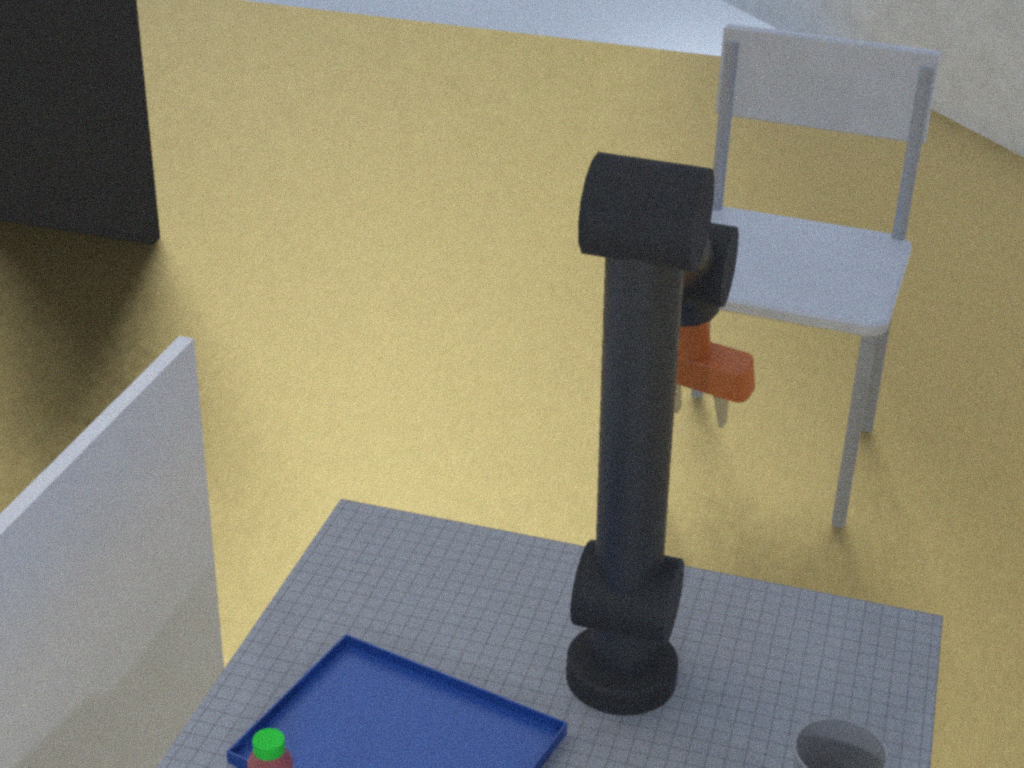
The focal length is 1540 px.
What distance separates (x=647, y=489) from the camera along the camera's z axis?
4.914 ft

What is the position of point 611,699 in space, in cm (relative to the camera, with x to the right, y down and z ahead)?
(10.5, 33.2, 162.4)

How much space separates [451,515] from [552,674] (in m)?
1.377

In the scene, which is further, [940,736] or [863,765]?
[940,736]

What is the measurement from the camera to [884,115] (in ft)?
9.940

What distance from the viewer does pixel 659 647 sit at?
168.1 centimetres

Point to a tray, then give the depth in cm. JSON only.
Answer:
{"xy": [399, 718], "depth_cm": 162.1}

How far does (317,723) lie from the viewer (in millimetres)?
1611

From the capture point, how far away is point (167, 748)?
6.743ft

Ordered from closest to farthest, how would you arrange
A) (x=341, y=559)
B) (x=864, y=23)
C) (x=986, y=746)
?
(x=341, y=559), (x=986, y=746), (x=864, y=23)

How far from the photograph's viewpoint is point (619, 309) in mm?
1381

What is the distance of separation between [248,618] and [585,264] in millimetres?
1610

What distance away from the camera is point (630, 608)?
1579 millimetres

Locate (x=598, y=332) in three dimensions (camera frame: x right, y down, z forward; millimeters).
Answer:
(209, -124, 3722)

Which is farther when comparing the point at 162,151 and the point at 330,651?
the point at 162,151

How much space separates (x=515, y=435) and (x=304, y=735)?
175.3cm

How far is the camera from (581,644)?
1682mm

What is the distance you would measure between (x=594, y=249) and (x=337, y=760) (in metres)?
0.600
